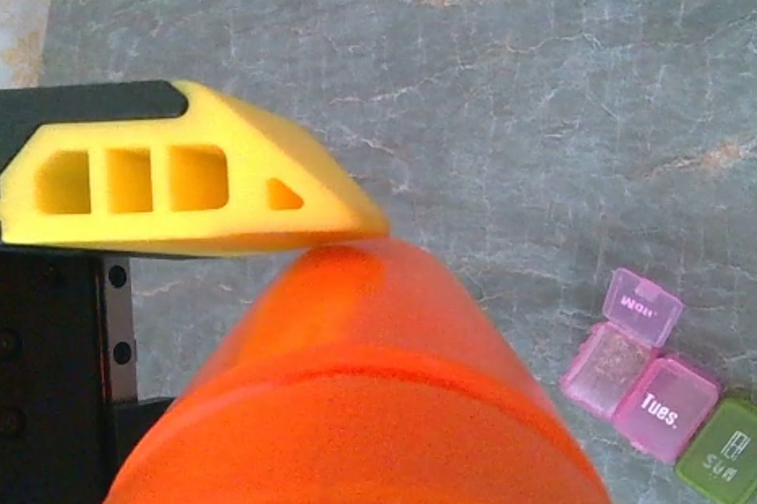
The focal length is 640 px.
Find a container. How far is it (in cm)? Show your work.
Location: (668, 401)
Edges: (635, 448), (693, 370)
Size in the image = √((693 − 635)² + (448 − 370)²) = 97 px
True size ≈ 4.1 cm
Depth = focal length × true size / size in the image = 640 × 4.1 / 97 = 27.1 cm
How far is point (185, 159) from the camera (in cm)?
10.2
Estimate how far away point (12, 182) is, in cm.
10.3
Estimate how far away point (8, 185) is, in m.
0.103
